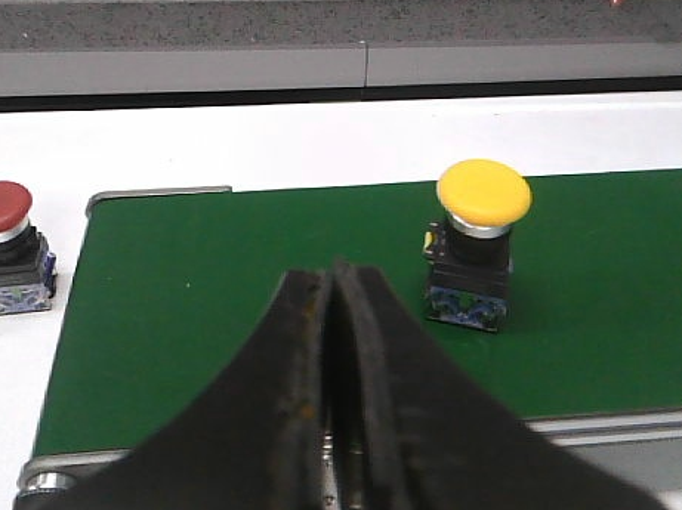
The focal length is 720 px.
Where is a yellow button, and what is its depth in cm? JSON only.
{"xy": [484, 192], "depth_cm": 31.5}
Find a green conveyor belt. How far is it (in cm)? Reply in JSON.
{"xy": [656, 299], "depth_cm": 34.8}
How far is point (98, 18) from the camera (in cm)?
53.6
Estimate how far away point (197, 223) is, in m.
0.39
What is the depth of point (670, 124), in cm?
57.4
